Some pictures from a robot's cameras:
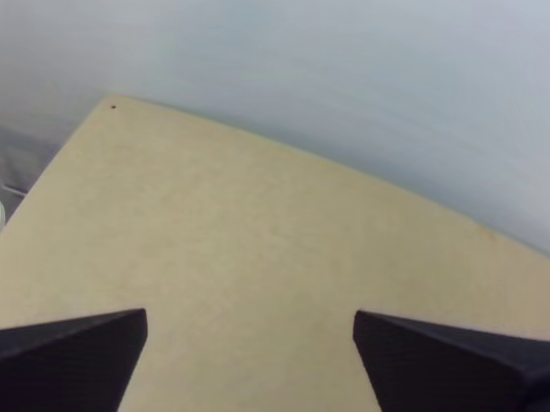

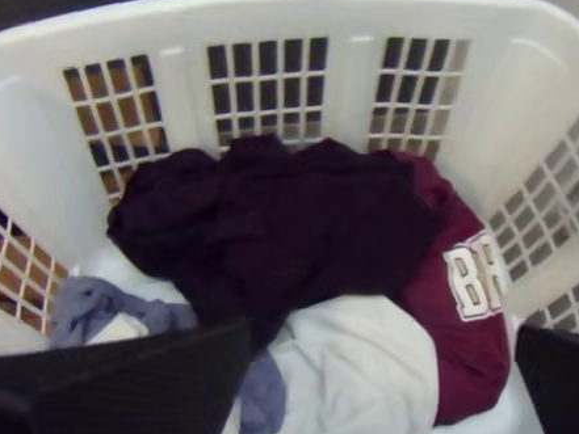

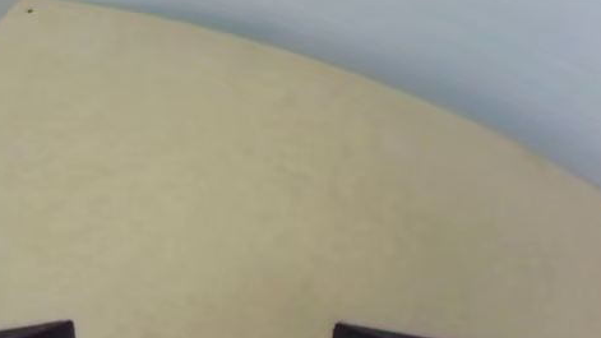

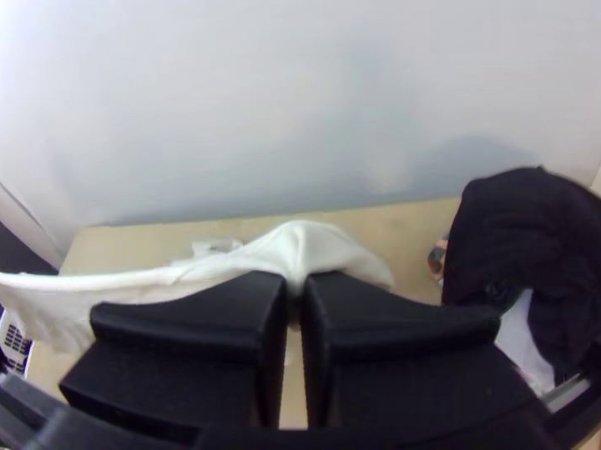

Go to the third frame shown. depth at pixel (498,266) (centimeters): 36.6
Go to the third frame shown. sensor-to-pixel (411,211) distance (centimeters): 36.6
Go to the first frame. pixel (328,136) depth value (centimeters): 47.2
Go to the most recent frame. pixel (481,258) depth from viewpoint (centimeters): 18.8
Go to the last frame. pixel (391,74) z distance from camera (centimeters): 33.7
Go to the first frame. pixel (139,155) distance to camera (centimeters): 40.4
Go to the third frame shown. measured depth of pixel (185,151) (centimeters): 33.2
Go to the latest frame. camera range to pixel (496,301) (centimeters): 19.0
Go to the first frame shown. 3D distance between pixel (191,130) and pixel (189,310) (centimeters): 24.0
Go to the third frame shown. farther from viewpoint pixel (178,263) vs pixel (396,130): pixel (396,130)
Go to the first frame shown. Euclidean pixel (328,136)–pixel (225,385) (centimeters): 33.7
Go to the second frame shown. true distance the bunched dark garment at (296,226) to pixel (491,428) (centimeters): 28.6
